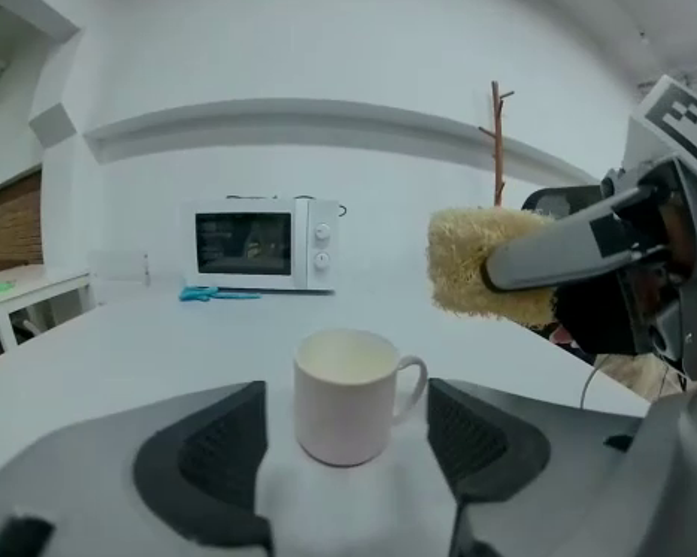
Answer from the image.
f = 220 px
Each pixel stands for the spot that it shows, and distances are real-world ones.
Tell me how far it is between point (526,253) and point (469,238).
distance from point (526,253) to point (469,238) is roughly 3.2 centimetres
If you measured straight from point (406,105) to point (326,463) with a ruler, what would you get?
As the crow flies, point (406,105) to point (326,463) is 113.1 centimetres.
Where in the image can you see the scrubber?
(472,263)
